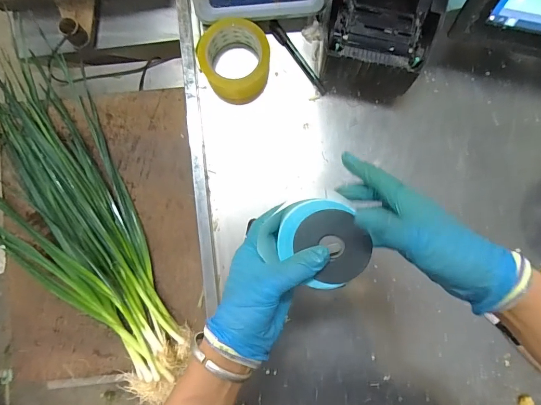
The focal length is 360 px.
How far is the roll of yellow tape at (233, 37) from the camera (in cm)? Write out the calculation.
Edges: (232, 18), (233, 104)
Physical size ≈ 13.1 cm
Size in pixels = √((233 − 232)² + (104 − 18)²) = 86 px
Depth = focal length × physical size ÷ size in pixels = 360 × 13.1 ÷ 86 = 54.8 cm
